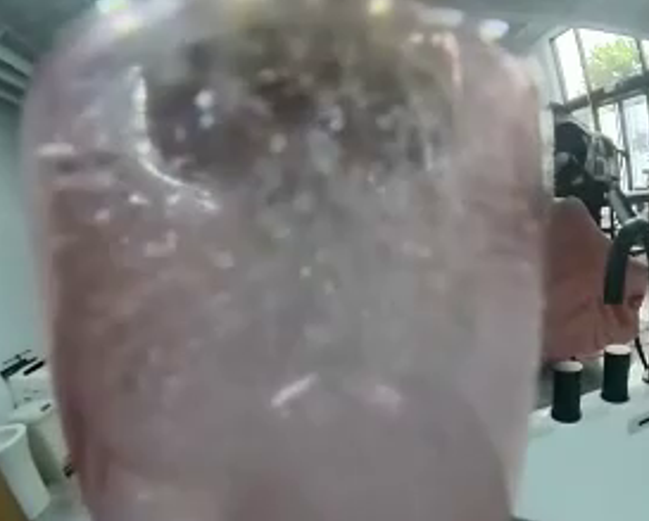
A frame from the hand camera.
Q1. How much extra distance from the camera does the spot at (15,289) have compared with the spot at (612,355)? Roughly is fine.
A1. 71 in

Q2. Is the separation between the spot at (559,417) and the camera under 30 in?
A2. yes

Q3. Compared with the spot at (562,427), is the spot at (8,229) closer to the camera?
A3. no

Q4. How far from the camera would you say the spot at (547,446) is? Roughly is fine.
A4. 17 in

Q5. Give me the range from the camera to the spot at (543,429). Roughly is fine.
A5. 17 in

